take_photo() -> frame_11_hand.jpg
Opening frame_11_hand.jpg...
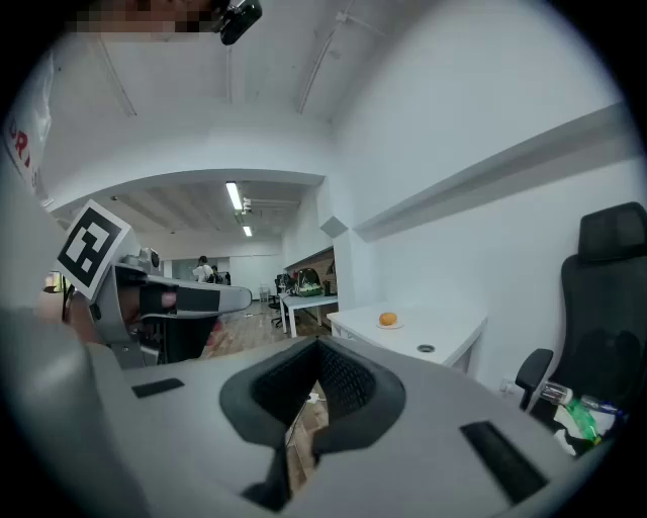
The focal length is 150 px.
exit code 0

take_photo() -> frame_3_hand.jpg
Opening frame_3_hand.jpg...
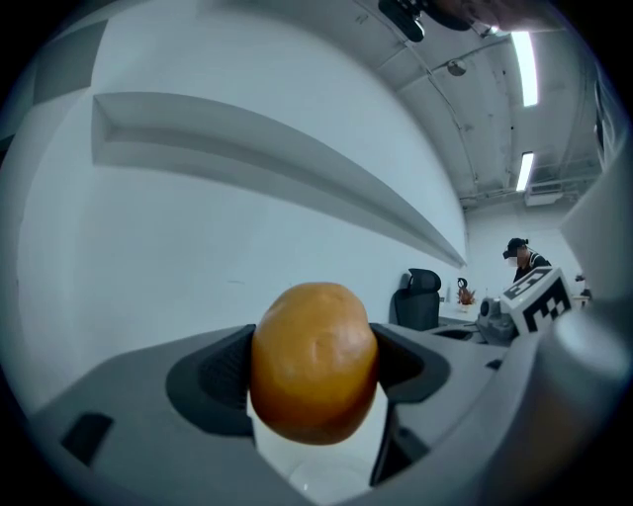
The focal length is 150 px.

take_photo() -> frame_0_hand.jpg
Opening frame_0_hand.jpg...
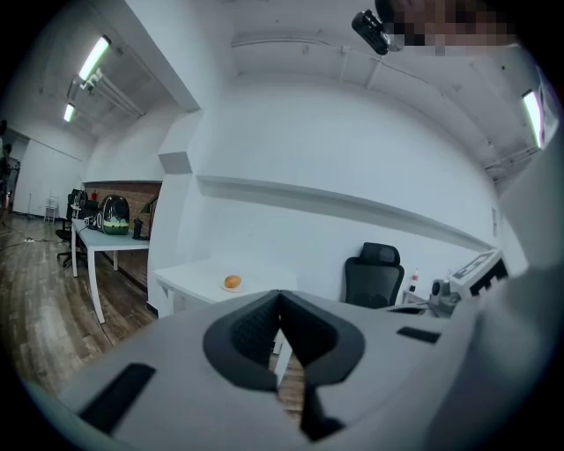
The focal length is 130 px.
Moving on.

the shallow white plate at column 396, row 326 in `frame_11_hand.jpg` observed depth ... 0.7m
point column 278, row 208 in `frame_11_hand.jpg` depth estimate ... 4.1m
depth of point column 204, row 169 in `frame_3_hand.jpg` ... 0.4m
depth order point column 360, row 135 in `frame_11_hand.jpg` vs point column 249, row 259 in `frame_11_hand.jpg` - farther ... point column 249, row 259 in `frame_11_hand.jpg`
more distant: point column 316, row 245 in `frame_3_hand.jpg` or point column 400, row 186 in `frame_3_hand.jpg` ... point column 400, row 186 in `frame_3_hand.jpg`
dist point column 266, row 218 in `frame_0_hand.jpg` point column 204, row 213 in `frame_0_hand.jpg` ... 0.6m
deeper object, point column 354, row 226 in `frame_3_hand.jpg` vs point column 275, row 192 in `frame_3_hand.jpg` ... point column 354, row 226 in `frame_3_hand.jpg`
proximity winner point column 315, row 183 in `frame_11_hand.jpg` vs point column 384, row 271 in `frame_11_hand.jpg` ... point column 384, row 271 in `frame_11_hand.jpg`
